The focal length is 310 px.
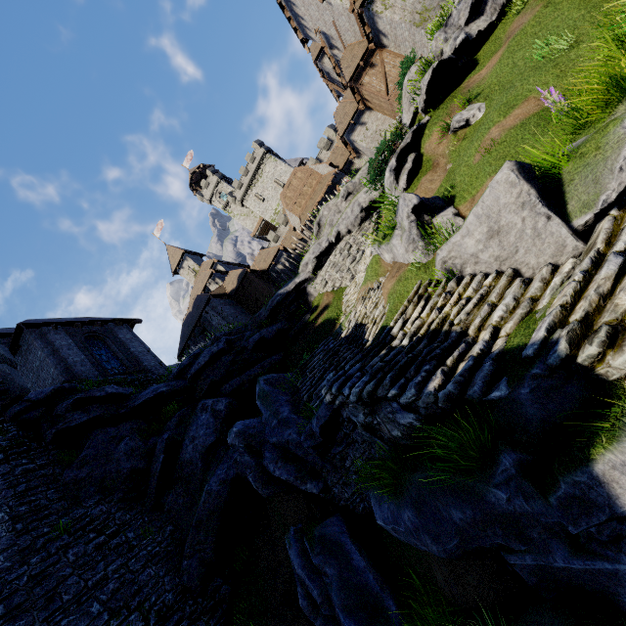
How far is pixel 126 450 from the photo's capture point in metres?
13.6

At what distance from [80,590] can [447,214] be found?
1597 centimetres

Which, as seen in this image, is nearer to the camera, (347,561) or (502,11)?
(347,561)

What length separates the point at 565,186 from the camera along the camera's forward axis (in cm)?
523

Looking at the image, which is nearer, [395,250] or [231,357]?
[395,250]

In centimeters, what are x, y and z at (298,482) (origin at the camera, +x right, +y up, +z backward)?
(-42, -506, -933)

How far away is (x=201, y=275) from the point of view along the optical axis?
3725 cm

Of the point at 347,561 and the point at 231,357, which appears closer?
the point at 347,561

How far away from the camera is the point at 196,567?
37.1 ft

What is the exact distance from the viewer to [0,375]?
14477 mm

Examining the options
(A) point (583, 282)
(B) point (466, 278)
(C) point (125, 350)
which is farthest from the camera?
(C) point (125, 350)

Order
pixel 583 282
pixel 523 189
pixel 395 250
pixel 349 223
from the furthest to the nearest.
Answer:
pixel 349 223
pixel 395 250
pixel 523 189
pixel 583 282

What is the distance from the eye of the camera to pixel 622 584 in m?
3.13

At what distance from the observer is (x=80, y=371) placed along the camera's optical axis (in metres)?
17.2

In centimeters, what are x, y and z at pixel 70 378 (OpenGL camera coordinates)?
(-1294, -348, -1673)

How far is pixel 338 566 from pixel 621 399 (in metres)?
6.70

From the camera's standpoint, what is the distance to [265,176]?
55438 mm

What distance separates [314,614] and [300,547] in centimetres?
138

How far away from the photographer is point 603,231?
174 inches

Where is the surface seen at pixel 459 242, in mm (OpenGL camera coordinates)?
(3155, 1530, -6754)

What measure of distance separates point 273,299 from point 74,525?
14.0 metres

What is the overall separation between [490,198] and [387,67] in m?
24.6

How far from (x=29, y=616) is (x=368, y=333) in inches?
500
